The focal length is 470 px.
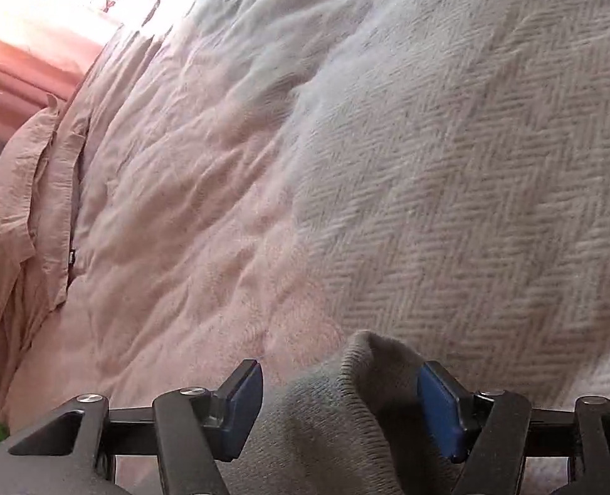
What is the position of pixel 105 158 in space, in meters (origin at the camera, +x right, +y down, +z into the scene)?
(-0.336, -0.149, 0.723)

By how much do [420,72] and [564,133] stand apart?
3.44 inches

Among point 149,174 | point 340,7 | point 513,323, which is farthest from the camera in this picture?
point 149,174

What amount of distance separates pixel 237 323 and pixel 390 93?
0.177m

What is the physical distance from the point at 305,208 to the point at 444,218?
3.78 inches

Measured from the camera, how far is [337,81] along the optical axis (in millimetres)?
296

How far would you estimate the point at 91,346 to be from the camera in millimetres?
569

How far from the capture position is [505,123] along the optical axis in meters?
0.182

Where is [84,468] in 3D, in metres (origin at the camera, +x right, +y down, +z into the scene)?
(-0.036, 0.034, 0.062)

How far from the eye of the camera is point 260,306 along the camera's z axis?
29.3 centimetres

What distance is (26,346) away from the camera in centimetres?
81.3

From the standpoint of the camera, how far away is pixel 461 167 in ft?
0.627

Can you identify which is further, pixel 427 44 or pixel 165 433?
pixel 427 44

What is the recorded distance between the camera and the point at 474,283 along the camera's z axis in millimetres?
176

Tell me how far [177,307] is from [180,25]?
0.508m

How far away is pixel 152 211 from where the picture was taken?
47.8cm

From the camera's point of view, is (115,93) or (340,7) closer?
(340,7)

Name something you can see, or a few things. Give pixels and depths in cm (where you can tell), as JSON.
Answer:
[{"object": "grey herringbone blanket", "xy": [558, 139], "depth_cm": 16.5}, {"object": "pink pillow", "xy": [32, 214]}]
